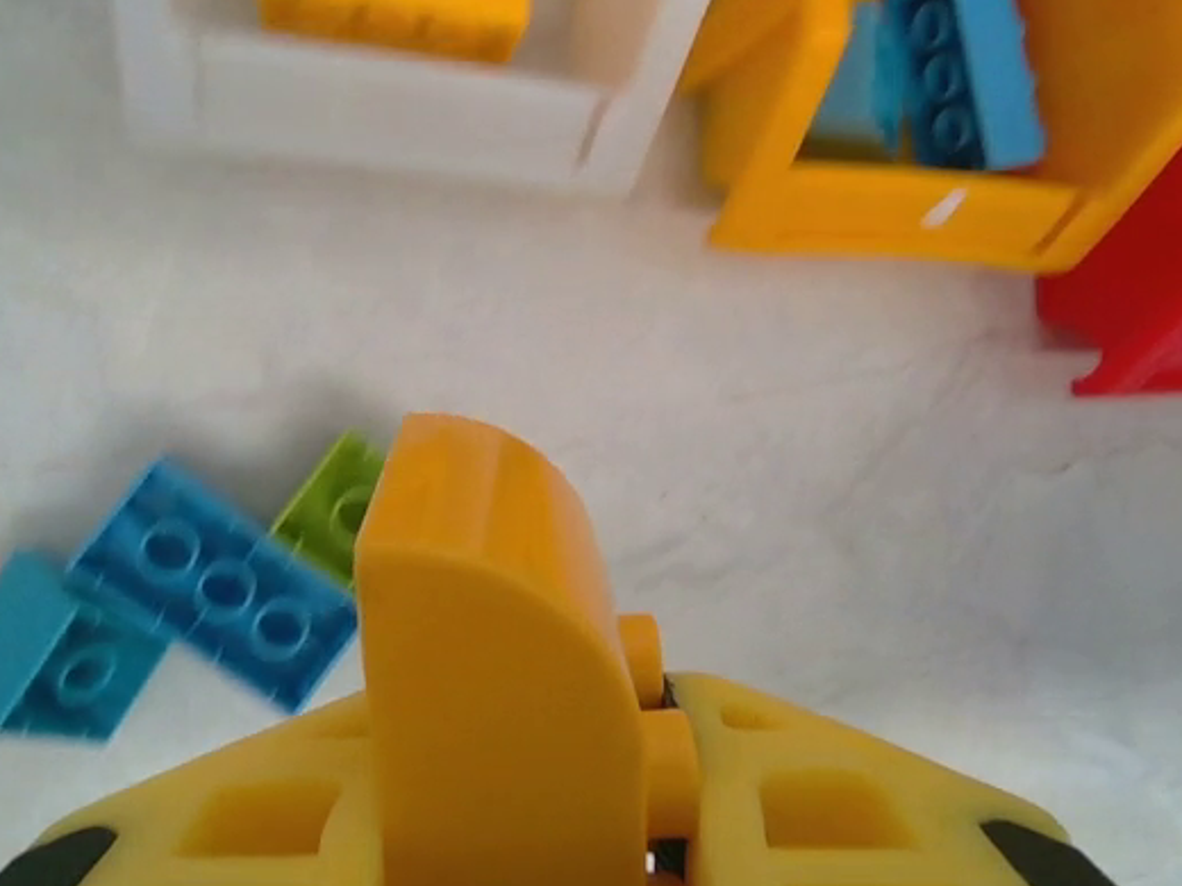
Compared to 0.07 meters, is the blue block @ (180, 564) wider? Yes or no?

No.

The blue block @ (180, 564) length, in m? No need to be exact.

0.06

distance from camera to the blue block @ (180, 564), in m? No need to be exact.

0.21

